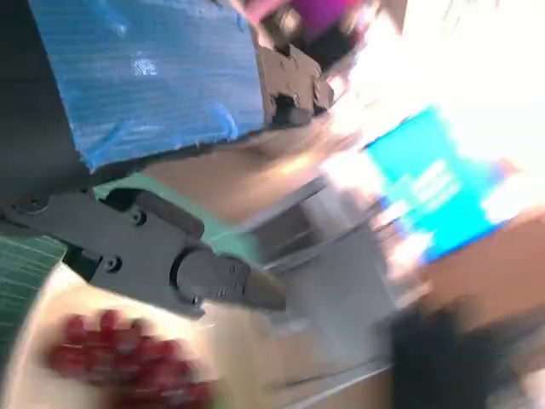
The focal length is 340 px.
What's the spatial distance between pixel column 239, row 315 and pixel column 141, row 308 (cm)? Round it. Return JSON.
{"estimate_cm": 11}

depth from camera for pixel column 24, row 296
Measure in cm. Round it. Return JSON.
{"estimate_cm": 24}

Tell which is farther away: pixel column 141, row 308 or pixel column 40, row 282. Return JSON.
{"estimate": "pixel column 141, row 308"}

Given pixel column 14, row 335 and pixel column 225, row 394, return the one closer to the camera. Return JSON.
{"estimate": "pixel column 14, row 335"}

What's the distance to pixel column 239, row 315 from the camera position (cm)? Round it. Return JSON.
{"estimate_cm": 37}

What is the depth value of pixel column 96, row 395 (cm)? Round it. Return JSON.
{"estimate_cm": 24}

